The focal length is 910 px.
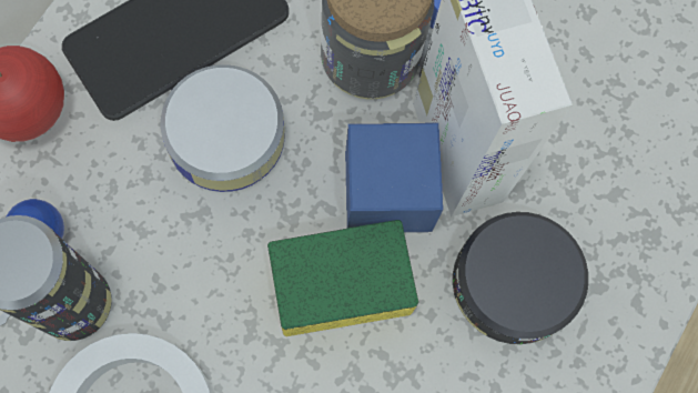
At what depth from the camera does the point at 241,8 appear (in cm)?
67.1

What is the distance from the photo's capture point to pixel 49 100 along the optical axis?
0.606 metres

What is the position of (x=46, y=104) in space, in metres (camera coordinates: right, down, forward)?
(-0.205, -0.062, 0.605)

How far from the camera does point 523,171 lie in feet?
1.888

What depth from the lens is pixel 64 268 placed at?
493 millimetres

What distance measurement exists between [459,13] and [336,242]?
17.5 cm

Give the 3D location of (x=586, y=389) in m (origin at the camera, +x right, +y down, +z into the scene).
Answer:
(0.158, 0.128, 0.608)

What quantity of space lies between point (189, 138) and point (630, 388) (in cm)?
34.0

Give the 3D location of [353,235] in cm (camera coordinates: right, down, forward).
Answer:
(0.3, 2.6, 59.2)

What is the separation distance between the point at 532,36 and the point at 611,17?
0.233 meters

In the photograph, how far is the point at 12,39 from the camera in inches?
46.01

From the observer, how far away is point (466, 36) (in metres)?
0.488

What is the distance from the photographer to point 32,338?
0.603 m

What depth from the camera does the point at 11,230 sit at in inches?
19.20

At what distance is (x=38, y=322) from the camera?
0.522 metres
